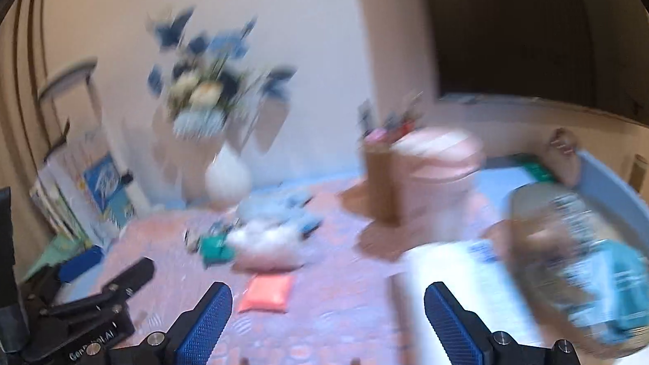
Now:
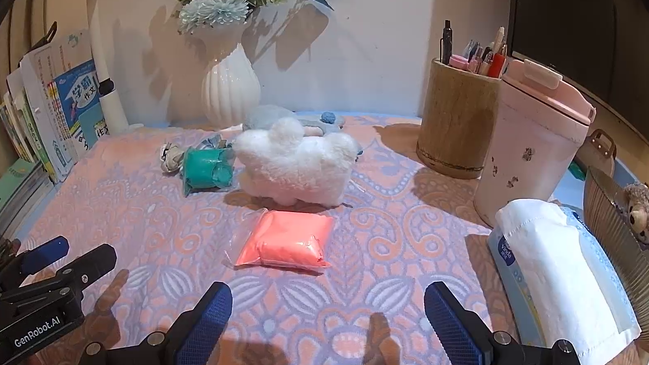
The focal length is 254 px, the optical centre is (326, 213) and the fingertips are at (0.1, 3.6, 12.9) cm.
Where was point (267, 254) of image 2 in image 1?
[254, 303]
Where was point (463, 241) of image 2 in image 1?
[383, 281]
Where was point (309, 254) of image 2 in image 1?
[275, 301]
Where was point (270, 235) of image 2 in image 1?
[254, 292]
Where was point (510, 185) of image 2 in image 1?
[417, 234]
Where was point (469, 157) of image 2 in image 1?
[396, 212]
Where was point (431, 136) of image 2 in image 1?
[371, 198]
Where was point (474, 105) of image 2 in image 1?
[389, 173]
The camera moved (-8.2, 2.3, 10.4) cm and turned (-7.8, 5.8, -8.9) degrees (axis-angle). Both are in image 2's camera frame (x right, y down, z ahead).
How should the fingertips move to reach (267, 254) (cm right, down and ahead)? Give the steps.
Same point in image 1: (254, 303)
Lens distortion: too large to triangulate
Depth by eye ≈ 16.3 cm
Right of the camera = (x - centre x) · depth / focal length = (267 - 326) · 16.3 / 254 = -3.8 cm
Down from the camera = (y - centre y) · depth / focal length = (254 - 213) · 16.3 / 254 = 2.6 cm
Offset = (right, down, depth) - fingertips = (-3.8, 2.6, 16.3) - (0.1, 3.6, 12.9) = (-3.9, -1.0, 3.4) cm
Would the fingertips close on that exact spot? no
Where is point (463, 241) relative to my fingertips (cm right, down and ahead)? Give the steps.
Same point in image 1: (383, 281)
Lens distortion: too large to triangulate
Depth by eye ≈ 18.8 cm
Right of the camera ≈ 11.3 cm
Down from the camera ≈ 2.3 cm
Offset = (right, down, depth) - fingertips = (11.3, 2.3, 18.8) - (0.1, 3.6, 12.9) = (11.2, -1.3, 5.9) cm
Would the fingertips close on that exact spot? no
